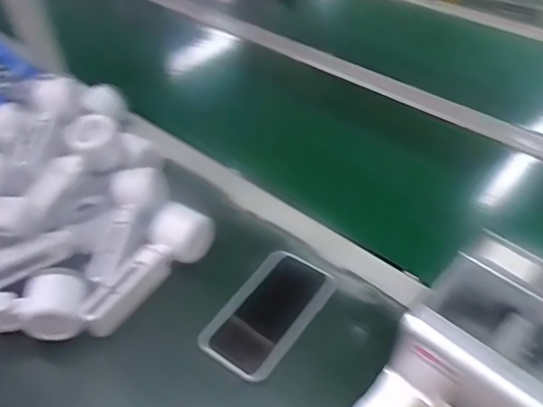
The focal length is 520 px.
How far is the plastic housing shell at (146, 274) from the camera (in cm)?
54.9
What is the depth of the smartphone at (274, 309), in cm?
53.0
